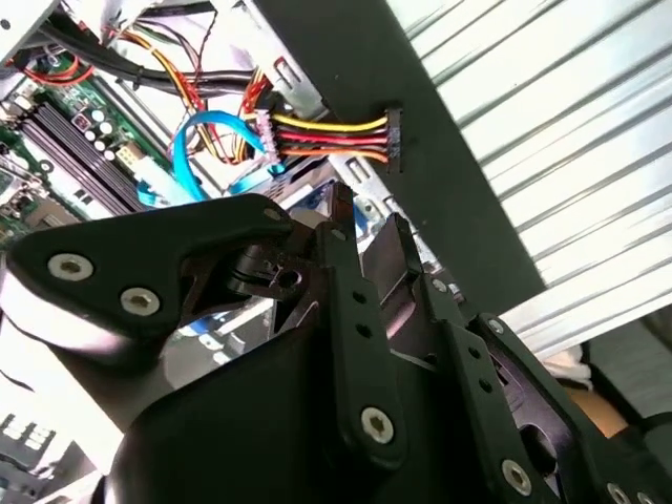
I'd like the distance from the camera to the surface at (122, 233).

80 mm, roughly.

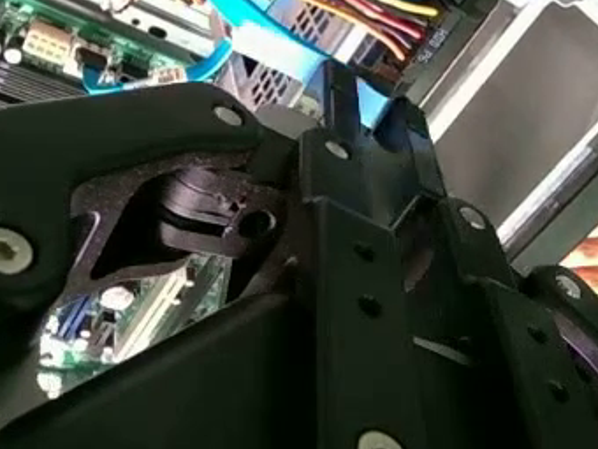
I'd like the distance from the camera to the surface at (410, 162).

142 mm, roughly.

